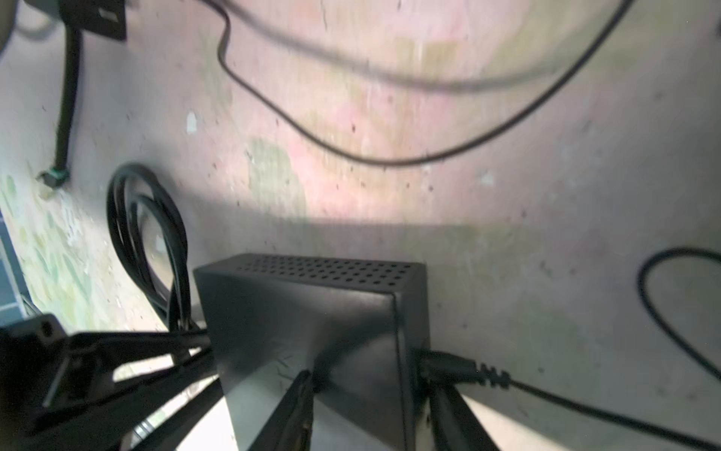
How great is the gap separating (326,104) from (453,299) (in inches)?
3.17

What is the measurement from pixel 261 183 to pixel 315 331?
72 millimetres

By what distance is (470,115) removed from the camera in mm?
74

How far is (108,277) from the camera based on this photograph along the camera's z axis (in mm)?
246

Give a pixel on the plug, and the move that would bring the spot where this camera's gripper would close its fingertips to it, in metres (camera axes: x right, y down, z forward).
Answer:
[444, 367], offset (0.026, -0.011, -0.012)

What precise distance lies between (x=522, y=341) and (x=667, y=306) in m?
0.035

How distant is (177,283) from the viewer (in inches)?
6.17

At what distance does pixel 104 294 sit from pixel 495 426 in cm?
36.5

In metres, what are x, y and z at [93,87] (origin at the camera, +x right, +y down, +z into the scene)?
(-0.188, -0.095, 0.174)

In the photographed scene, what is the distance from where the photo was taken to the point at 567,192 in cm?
6.7

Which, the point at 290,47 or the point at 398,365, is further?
the point at 290,47

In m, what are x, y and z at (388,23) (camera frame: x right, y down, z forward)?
(0.007, -0.061, 0.078)

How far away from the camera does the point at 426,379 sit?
0.278 ft

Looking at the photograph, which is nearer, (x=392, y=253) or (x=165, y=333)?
(x=392, y=253)

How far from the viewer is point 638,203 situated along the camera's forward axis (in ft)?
0.201

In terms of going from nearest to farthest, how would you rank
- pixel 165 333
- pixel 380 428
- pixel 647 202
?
pixel 647 202, pixel 380 428, pixel 165 333

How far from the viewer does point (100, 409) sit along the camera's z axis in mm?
85

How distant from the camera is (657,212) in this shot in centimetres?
6.0
